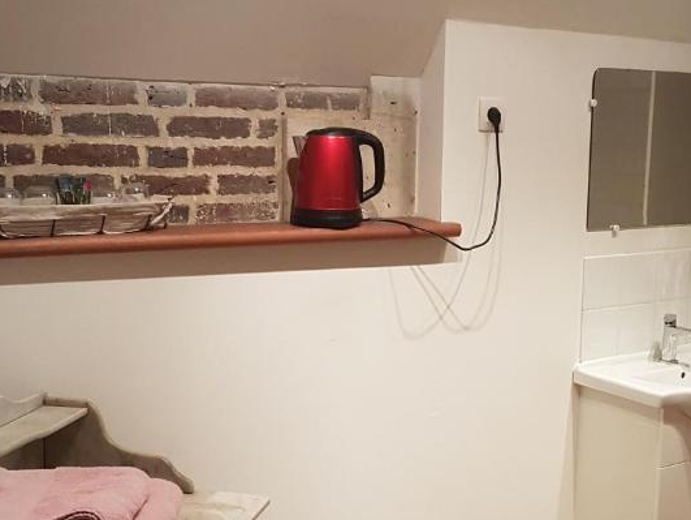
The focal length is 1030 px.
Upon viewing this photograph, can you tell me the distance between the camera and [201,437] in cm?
234

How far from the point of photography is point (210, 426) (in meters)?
2.35

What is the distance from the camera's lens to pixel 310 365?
2465mm

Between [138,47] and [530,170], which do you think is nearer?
[138,47]

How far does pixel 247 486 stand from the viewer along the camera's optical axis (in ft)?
7.91

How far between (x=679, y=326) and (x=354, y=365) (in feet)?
3.85

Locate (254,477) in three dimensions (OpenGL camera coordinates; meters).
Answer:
(-0.21, -0.51, -2.42)

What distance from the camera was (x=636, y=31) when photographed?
2.88 m

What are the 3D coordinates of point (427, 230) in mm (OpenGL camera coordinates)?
(201, 72, -2518)

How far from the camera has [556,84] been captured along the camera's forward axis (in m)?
2.76

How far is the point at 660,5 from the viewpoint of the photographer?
2.83m

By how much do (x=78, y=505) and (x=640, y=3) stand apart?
203cm

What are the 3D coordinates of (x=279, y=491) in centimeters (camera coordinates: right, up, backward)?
(-16, -55, -245)

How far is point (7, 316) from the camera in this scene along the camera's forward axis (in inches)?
83.2

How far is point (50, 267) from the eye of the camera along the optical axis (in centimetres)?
215

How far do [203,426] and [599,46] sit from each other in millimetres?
1479

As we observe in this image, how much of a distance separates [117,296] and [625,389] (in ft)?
4.38

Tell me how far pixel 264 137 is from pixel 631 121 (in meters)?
1.10

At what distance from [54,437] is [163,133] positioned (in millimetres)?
707

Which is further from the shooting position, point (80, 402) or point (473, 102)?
point (473, 102)

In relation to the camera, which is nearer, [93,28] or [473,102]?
[93,28]
